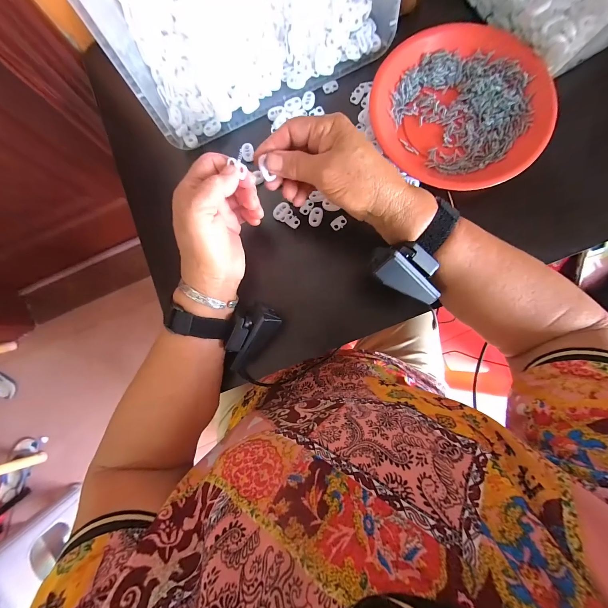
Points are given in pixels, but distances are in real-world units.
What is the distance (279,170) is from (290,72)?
18.0 cm

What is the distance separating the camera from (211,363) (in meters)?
0.27

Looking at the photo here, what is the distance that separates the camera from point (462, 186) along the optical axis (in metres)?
0.30

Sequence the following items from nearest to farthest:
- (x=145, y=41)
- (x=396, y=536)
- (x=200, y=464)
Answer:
(x=396, y=536) < (x=200, y=464) < (x=145, y=41)

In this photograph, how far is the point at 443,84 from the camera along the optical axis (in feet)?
1.06

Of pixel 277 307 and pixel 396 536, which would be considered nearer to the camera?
pixel 396 536

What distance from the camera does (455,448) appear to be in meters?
0.20

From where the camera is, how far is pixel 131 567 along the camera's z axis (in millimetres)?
171

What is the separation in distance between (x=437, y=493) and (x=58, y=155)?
1050 millimetres

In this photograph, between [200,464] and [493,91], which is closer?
[200,464]

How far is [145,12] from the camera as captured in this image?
0.962ft

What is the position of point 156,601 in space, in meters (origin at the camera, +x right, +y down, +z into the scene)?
(-0.084, 0.169, 0.154)

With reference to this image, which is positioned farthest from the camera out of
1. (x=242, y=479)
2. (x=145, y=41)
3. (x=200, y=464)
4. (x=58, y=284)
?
(x=58, y=284)

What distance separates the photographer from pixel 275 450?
0.740 ft

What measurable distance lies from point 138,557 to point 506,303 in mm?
336

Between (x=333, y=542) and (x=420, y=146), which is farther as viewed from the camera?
(x=420, y=146)

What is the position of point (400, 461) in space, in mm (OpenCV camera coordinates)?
(71, 115, 199)

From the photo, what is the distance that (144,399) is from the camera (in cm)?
25.8

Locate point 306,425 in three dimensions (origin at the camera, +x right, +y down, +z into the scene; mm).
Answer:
(3, 112, 250)

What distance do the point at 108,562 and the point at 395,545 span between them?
190mm

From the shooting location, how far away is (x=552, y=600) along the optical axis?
128 mm

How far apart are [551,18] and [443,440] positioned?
17.06 inches
